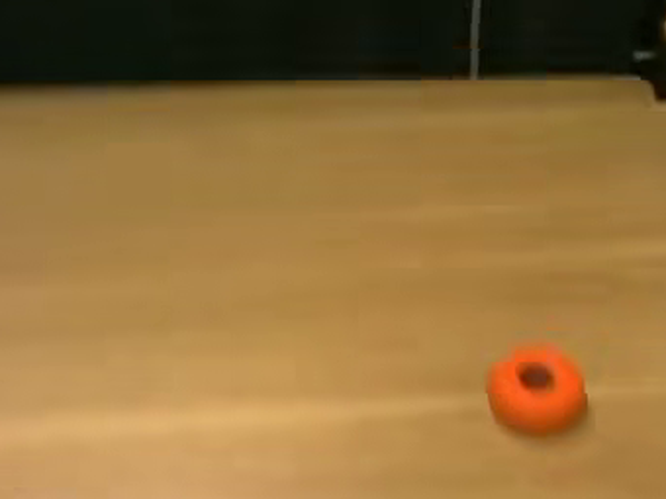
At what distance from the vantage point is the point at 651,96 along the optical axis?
0.59 m

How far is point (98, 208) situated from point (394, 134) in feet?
0.69

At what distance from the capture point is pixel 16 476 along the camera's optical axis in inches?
13.38

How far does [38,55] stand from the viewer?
27.89 inches

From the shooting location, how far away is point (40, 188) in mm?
533

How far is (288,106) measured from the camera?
0.61m

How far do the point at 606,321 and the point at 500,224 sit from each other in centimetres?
10.3

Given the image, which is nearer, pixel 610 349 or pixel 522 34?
pixel 610 349

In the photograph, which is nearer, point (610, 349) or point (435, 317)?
point (610, 349)

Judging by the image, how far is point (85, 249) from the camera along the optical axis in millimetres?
475

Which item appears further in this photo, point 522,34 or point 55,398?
point 522,34

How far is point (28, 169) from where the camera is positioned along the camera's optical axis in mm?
556

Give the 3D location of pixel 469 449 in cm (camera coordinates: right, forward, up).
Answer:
(6.0, 33.0, -8.8)

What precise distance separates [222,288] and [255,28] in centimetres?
32.7

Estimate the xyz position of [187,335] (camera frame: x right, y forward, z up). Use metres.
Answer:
(-0.074, 0.406, -0.045)

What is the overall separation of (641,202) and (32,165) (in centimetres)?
41.3

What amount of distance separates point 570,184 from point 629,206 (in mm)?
43

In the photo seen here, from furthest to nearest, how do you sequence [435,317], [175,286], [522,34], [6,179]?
[522,34], [6,179], [175,286], [435,317]

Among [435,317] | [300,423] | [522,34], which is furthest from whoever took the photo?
[522,34]

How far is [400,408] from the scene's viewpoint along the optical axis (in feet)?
1.16

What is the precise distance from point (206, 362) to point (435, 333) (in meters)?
0.12

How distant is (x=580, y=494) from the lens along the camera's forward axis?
30.5 cm

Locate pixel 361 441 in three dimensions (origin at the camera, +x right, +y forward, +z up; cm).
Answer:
(1.3, 33.9, -8.6)
